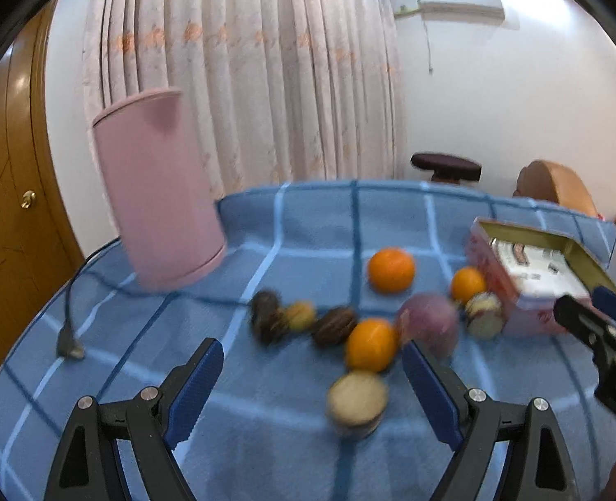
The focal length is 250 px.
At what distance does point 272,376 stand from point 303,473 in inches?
3.01

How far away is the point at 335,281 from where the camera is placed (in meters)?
0.258

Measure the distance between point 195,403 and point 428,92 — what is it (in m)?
2.737

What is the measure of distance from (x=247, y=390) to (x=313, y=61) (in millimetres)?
1555

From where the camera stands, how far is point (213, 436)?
0.395 ft

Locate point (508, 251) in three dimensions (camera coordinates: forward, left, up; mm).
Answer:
(264, -270, 5)

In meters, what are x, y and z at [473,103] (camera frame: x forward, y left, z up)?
(1.696, -1.525, 1.428)

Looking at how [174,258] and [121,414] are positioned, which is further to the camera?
[174,258]

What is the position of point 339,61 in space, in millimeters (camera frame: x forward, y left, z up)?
(1298, -196, 1236)

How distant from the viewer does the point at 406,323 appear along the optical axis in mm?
149

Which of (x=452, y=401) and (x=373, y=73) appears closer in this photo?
(x=452, y=401)

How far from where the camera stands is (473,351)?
15.8cm

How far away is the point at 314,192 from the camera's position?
0.349m

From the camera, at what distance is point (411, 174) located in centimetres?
241.8

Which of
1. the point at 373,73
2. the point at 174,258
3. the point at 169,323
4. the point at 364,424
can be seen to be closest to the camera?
the point at 364,424

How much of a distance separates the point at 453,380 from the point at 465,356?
118mm

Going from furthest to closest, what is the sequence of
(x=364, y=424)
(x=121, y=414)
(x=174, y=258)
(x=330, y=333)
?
(x=174, y=258)
(x=330, y=333)
(x=364, y=424)
(x=121, y=414)

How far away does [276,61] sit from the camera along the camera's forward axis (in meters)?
0.987

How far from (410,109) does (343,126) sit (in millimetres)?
1162

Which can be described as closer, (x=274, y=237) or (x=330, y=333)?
(x=330, y=333)

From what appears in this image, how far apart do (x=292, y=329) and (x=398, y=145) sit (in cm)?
245.1

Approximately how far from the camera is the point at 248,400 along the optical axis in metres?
0.146

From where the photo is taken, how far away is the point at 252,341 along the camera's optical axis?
196 millimetres
